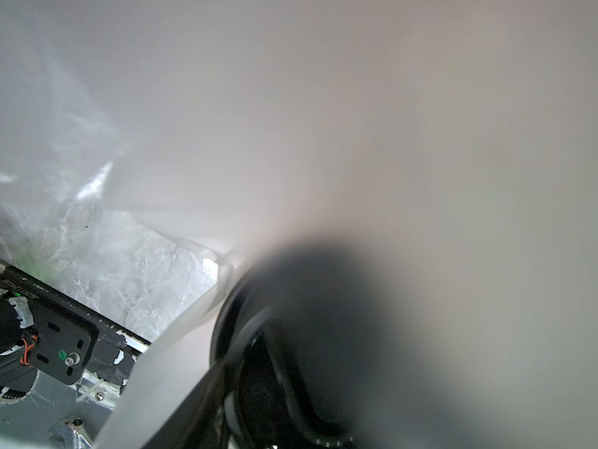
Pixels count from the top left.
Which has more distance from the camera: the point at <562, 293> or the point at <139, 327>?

The point at <139, 327>

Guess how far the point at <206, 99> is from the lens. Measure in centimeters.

Approx. 26.6 centimetres

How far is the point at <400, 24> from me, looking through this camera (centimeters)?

Approx. 23.5 centimetres

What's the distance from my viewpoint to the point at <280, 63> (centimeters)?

Approx. 25.3 centimetres

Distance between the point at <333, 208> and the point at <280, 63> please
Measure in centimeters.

Approx. 14.6 centimetres

